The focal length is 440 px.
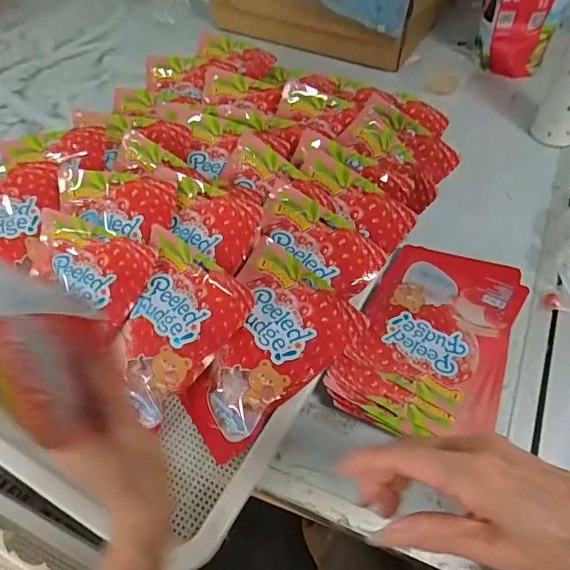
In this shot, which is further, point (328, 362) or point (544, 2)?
point (544, 2)

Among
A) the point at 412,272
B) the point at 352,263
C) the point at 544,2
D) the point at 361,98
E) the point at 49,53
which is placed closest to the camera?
the point at 352,263

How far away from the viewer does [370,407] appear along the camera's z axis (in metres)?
0.462

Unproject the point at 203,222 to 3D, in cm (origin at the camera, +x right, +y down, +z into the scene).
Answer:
(-9.2, -6.7, 51.0)

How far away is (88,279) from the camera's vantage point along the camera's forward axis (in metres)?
0.499

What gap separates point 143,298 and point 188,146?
0.779 feet

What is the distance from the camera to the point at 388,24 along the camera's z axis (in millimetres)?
897

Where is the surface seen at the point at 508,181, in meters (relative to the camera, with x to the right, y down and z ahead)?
(0.361, -0.160, 0.739)

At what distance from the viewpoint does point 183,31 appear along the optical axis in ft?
3.811

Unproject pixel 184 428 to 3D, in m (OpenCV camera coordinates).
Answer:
(-0.112, 0.161, 0.466)

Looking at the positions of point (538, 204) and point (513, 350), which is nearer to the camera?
point (513, 350)

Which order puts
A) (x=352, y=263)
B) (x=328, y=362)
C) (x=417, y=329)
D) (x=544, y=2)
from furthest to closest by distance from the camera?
1. (x=544, y=2)
2. (x=417, y=329)
3. (x=352, y=263)
4. (x=328, y=362)

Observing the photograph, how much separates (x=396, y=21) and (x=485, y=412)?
751 millimetres

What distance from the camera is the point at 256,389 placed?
0.441 metres

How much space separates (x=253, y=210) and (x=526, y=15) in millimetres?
740

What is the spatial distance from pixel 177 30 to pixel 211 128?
708mm

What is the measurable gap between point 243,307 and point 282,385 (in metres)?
0.090

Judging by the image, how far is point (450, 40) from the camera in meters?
1.128

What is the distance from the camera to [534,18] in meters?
0.886

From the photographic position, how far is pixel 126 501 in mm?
257

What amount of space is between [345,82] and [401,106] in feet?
0.341

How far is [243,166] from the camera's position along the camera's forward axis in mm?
583

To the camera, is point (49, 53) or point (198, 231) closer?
point (198, 231)
